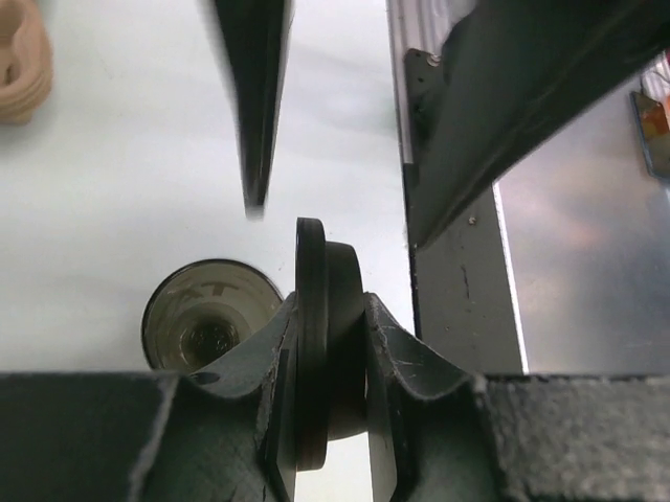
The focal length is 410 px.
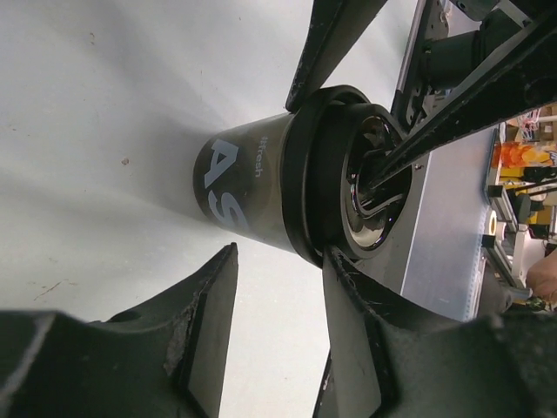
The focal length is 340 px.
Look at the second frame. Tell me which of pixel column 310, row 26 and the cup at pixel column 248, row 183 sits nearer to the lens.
pixel column 310, row 26
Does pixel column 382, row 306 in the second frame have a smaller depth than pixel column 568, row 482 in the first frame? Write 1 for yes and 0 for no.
0
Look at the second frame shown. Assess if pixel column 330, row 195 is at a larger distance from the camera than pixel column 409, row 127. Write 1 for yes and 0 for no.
0
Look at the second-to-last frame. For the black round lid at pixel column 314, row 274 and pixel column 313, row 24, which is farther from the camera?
pixel column 313, row 24
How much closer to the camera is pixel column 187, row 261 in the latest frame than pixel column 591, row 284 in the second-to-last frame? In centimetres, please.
29.4 centimetres
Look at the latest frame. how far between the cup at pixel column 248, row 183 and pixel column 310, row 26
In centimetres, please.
about 6.9 centimetres
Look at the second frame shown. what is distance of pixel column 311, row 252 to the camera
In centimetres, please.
about 14.4 centimetres
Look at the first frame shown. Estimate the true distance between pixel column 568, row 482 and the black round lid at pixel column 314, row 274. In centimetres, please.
about 9.7 centimetres
